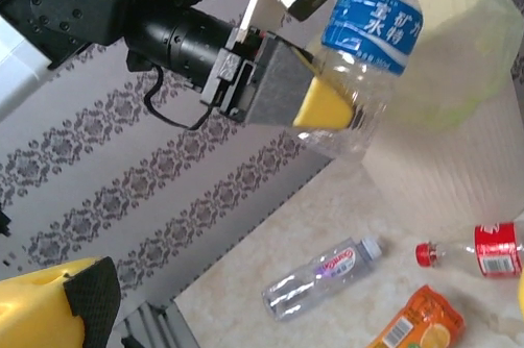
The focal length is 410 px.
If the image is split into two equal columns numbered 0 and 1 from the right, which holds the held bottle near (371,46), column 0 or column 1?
column 0
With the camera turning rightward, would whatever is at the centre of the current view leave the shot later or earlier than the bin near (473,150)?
earlier
